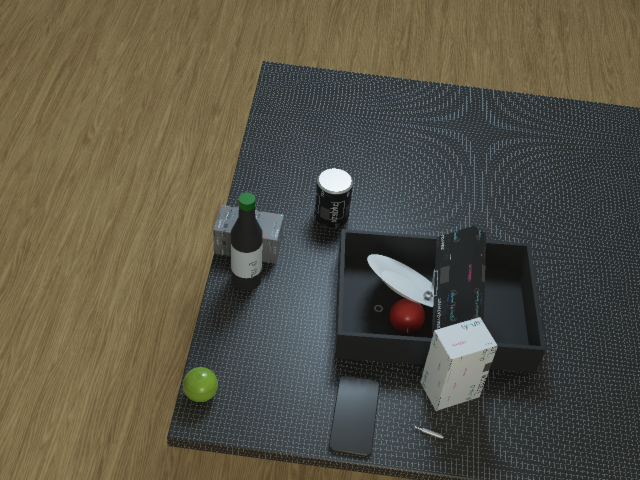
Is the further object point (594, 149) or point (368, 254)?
point (594, 149)

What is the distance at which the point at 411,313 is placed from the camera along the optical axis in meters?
1.733

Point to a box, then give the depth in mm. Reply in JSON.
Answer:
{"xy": [459, 277], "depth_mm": 1704}

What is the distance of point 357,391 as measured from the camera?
1.679 meters

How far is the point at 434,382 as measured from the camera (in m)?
1.644

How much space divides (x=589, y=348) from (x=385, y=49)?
7.620 ft

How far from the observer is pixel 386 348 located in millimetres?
1703

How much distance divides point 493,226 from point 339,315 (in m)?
0.469

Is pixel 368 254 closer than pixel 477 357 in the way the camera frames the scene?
No

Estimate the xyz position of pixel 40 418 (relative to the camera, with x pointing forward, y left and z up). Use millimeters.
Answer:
(2616, 789, -504)

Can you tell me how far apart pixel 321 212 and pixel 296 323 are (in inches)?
10.43

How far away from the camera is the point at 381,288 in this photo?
6.066 ft

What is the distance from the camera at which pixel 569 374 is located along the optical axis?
1.743 m

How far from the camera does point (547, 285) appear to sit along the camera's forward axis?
1.886 metres

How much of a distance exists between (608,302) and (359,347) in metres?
0.539

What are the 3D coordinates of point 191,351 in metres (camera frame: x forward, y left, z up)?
(1.723, 0.239, -0.207)

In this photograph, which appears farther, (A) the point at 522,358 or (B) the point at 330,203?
(B) the point at 330,203

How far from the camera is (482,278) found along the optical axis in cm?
170.4
